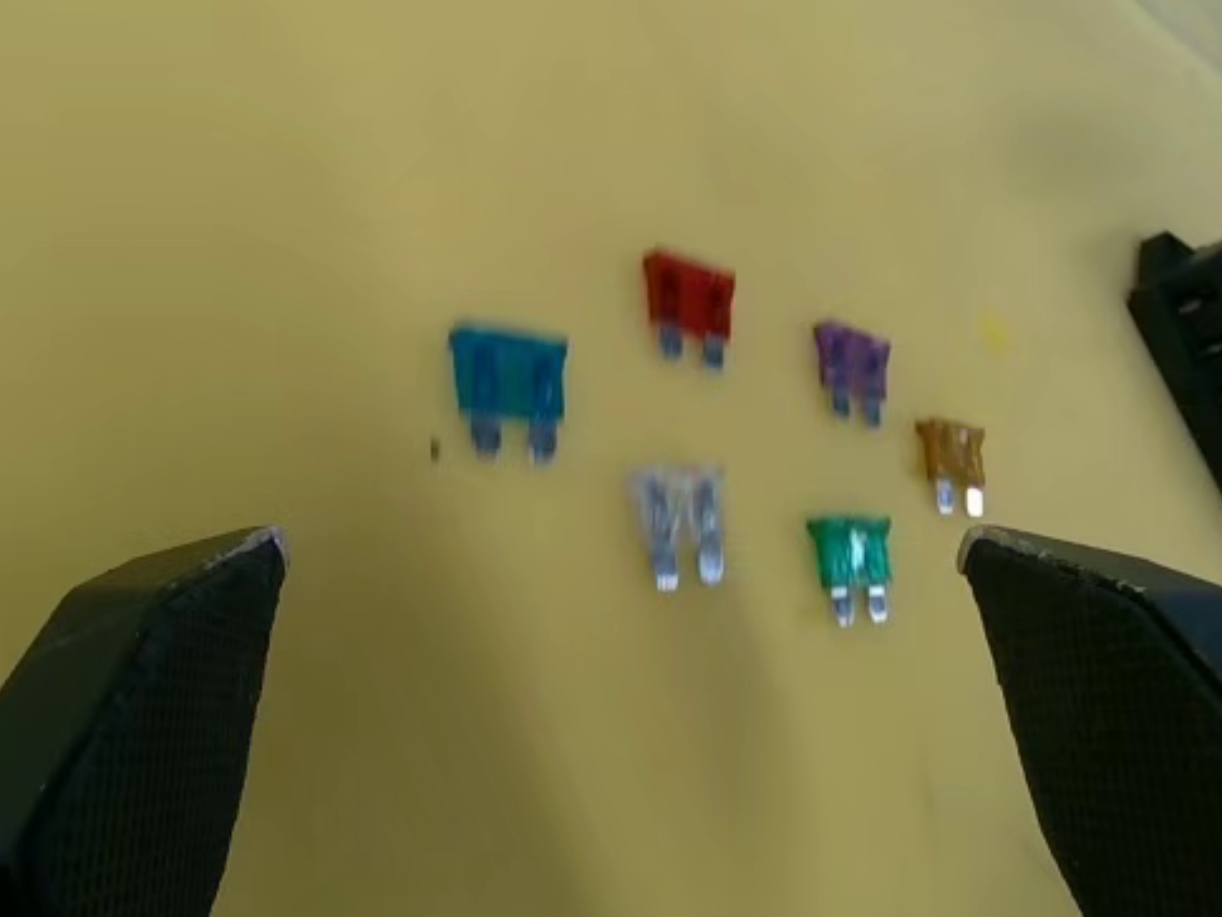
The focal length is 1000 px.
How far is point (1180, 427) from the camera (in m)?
0.27
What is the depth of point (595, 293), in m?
0.17
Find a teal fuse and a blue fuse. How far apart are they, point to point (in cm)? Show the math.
Teal fuse: pixel (850, 545), depth ~ 17.9 cm
Blue fuse: pixel (510, 374), depth ~ 15.1 cm
Offset in the image plane ~ 6.7 cm
Depth offset = 17.9 - 15.1 = 2.8 cm
Total distance = sqrt(offset in the image plane**2 + depth offset**2) = sqrt(6.7**2 + 2.8**2) = 7.3 cm
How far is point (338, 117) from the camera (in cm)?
15.0
